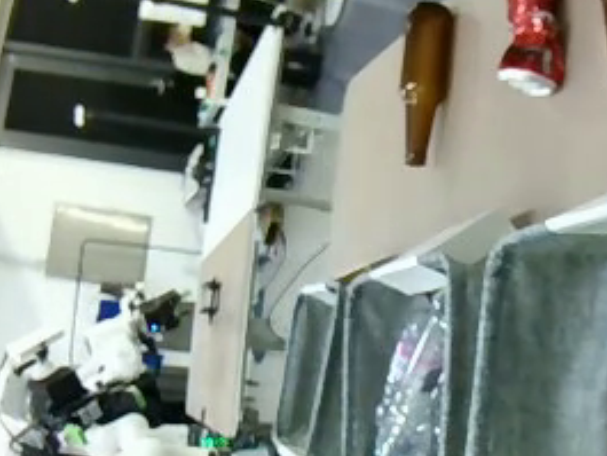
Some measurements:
What depth does the camera see the surface at [35, 223] at? [m]
Answer:
about 5.1 meters
Which one is more in the foreground, the surface at [179, 170] or the surface at [383, 409]?
Answer:
the surface at [383, 409]
I'd like the distance from the camera to the surface at [97, 257]. [m]
Answer:
about 5.2 meters
What distance separates the surface at [49, 21] from the camera? [m]
Answer:
about 5.2 meters
is the camera less than 0.5 meters away from the surface at [344, 406]
Yes or no?
Answer:
no
What's the z-distance of the surface at [177, 216] from the camera? [m]
Answer:
about 5.3 meters
Find the distance between the surface at [344, 406] and the surface at [177, 216]. [m]
Answer:
about 4.5 meters
